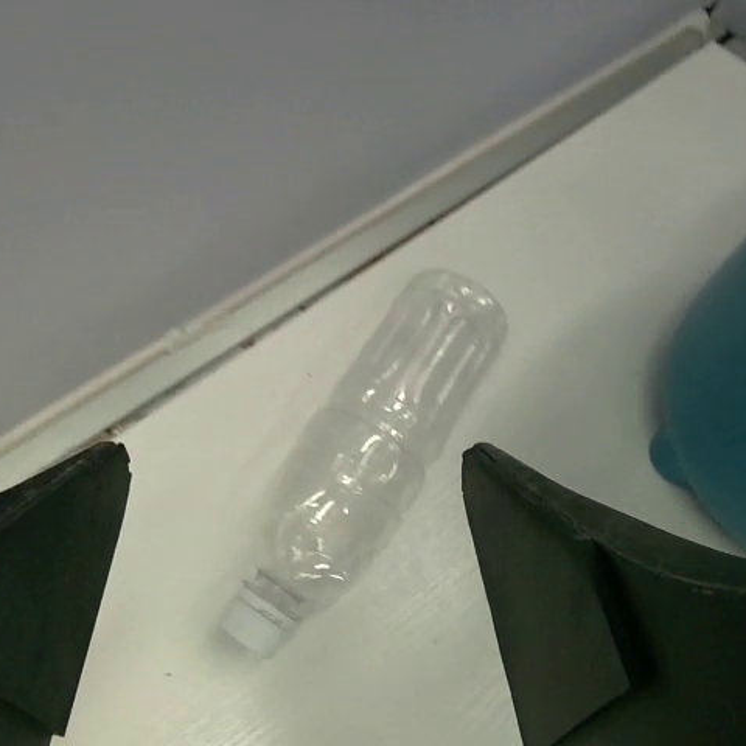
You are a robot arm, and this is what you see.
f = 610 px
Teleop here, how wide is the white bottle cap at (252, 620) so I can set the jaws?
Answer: 30 mm.
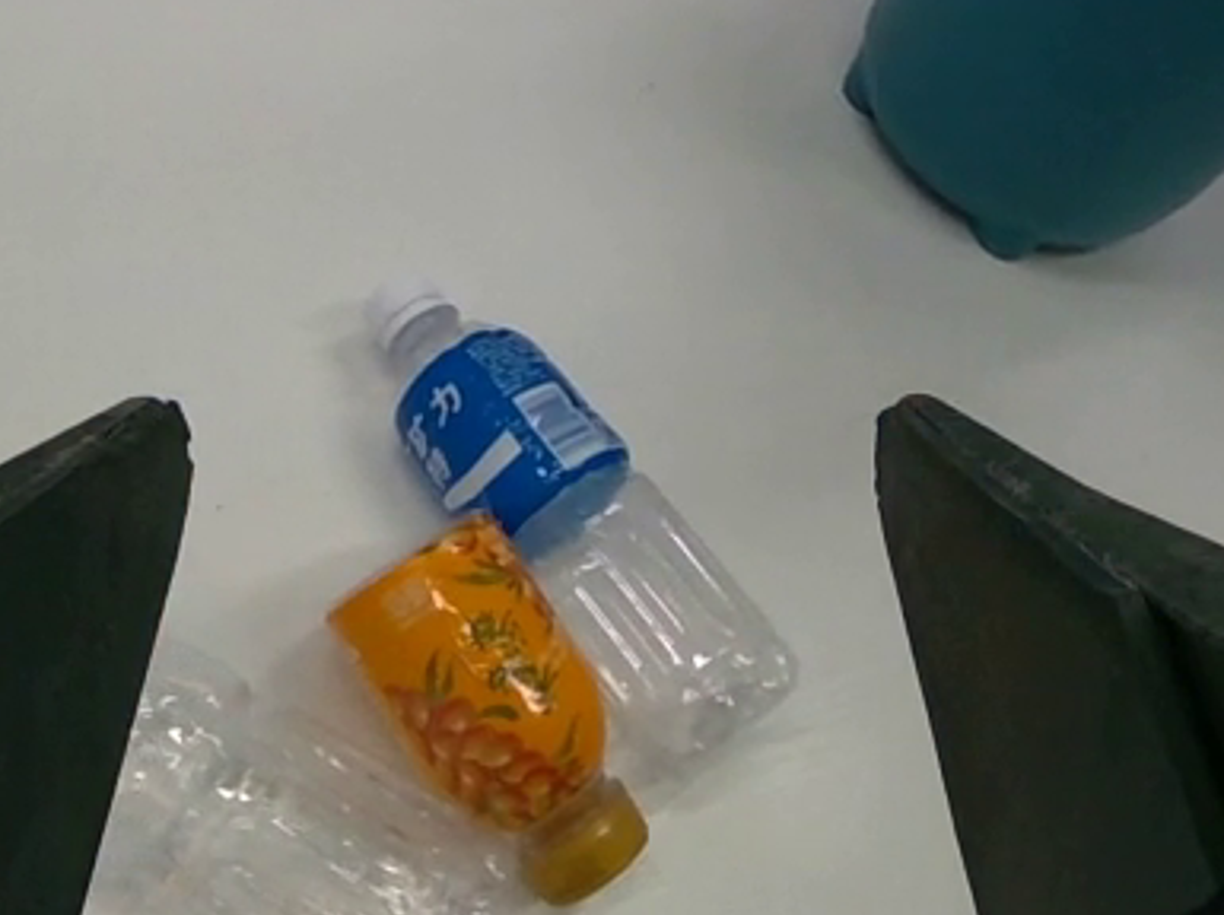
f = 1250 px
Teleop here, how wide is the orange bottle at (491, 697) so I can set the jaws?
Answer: 60 mm.
